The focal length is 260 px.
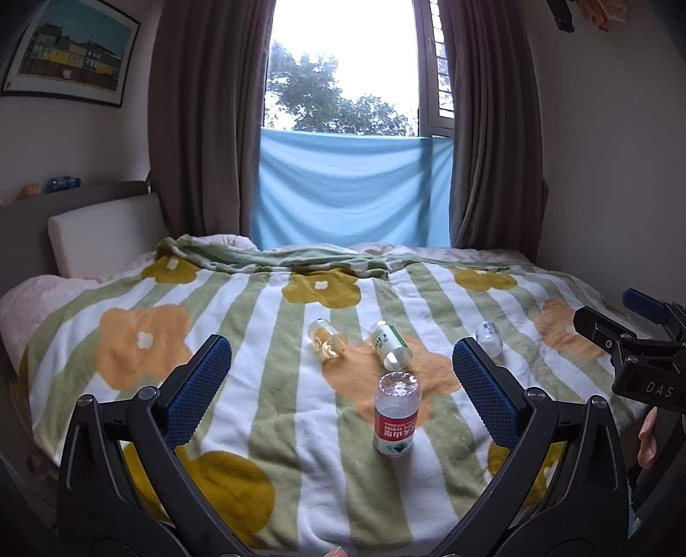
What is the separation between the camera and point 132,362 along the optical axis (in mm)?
409

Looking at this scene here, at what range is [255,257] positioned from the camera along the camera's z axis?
3.196 ft

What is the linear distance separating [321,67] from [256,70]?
405 mm

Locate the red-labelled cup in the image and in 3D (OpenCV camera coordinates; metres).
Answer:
(396,414), at (0.068, 0.184, 0.290)

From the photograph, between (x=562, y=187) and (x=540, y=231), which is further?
(x=540, y=231)

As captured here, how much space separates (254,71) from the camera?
0.899 meters

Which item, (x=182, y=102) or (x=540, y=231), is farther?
(x=540, y=231)

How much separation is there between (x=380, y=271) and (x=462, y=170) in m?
0.790

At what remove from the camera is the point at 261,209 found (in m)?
1.232

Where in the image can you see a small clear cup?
[489, 337]

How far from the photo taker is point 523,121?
1096 mm

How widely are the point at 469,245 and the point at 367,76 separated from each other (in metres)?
1.101

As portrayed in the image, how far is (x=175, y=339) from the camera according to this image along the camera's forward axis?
1.742ft

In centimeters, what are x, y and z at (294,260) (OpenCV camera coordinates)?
(-17.5, -2.2, 97.6)

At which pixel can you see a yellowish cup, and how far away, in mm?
(326,339), 558 mm

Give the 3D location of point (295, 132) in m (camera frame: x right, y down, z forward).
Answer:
(-0.232, -0.664, 1.183)

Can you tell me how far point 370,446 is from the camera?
1.141ft

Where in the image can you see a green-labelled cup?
(390, 346)

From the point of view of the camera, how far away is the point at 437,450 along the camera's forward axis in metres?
0.327

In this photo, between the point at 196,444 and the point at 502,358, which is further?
the point at 502,358

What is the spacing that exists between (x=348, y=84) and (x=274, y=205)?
77.5 cm
